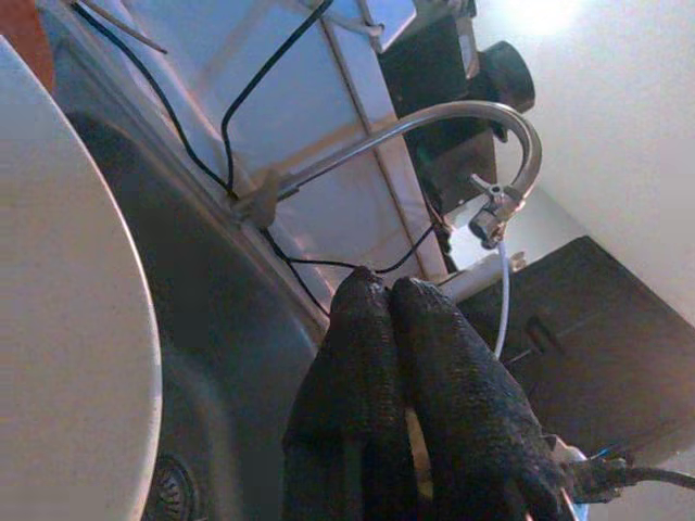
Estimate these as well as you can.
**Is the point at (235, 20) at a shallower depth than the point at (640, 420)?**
yep

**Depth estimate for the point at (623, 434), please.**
Its depth is about 545 millimetres.

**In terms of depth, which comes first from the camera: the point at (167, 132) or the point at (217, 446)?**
That would be the point at (167, 132).

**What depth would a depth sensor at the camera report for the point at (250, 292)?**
Around 569 millimetres.

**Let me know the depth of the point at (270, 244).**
It's roughly 638 millimetres from the lens.

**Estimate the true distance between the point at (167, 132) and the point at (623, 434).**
~641 millimetres

